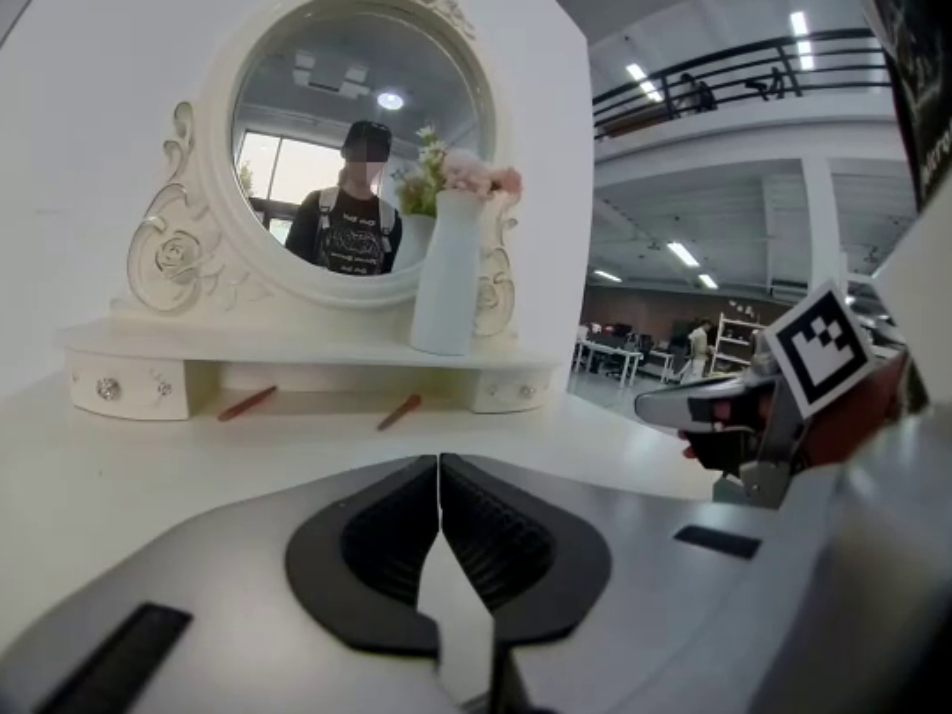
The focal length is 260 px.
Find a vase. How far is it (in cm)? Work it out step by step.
Position in the image: (446, 290)
Edge pixels: (421, 268), (479, 276)
Span in pixels = √((479 − 421)² + (276 − 268)²) = 59 px
Actual span ≈ 8.4 cm
Distance from the camera = focal length × actual span / span in pixels = 260 × 8.4 / 59 = 37.0 cm
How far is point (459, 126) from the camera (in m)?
0.449
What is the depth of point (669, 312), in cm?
441.9
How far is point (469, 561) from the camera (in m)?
0.081
